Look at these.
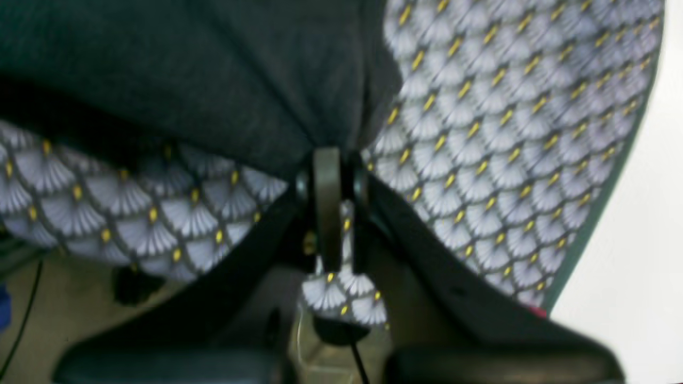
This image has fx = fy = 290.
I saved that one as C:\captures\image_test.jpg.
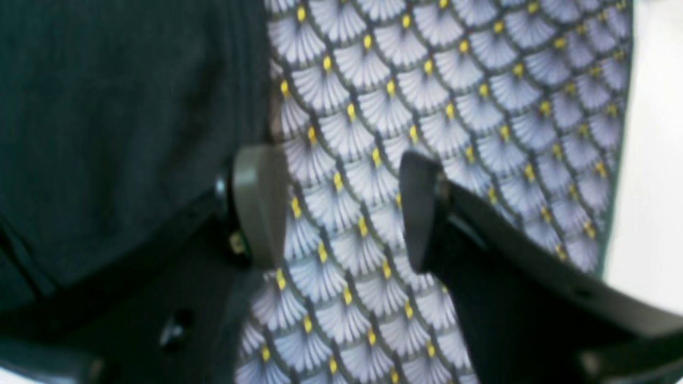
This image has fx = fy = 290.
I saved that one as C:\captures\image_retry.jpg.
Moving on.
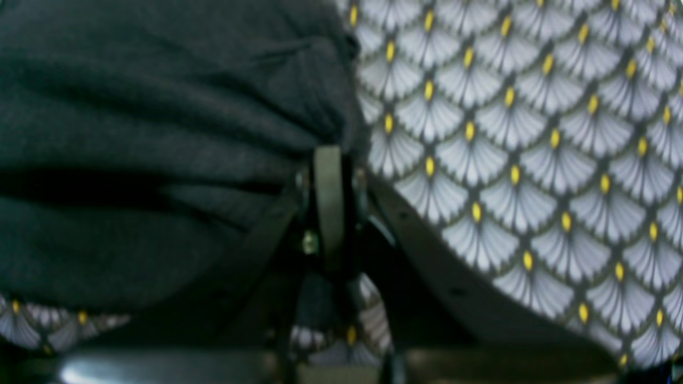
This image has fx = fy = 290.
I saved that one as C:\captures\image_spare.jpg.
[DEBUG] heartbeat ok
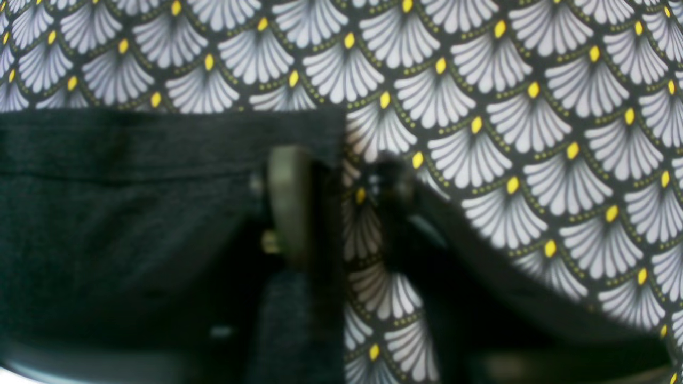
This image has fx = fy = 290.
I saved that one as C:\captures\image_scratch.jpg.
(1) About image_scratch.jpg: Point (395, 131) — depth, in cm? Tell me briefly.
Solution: About 11.6 cm from the camera.
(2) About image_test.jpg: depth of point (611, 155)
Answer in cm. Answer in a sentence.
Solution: It's about 22.9 cm away.
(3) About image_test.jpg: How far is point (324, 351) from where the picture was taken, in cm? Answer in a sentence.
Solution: It's about 104.7 cm away.
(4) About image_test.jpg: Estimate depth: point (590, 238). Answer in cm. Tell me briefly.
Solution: Somewhere near 24.3 cm.
